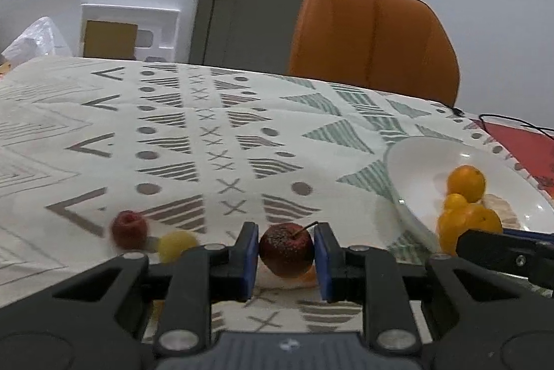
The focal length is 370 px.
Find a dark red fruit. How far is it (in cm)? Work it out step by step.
Location: (287, 249)
Edge pixels: (283, 222), (288, 280)
Span in the image = √((288 - 283)² + (280 - 222)²) = 58 px
Physical span ≈ 2.2 cm
Distance from the camera = focal length · physical span / span in the image = 370 · 2.2 / 58 = 14.0 cm
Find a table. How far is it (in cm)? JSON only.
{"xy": [18, 150], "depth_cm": 25.3}
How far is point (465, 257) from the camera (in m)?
0.159
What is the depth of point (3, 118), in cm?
28.5
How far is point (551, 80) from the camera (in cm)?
87.5
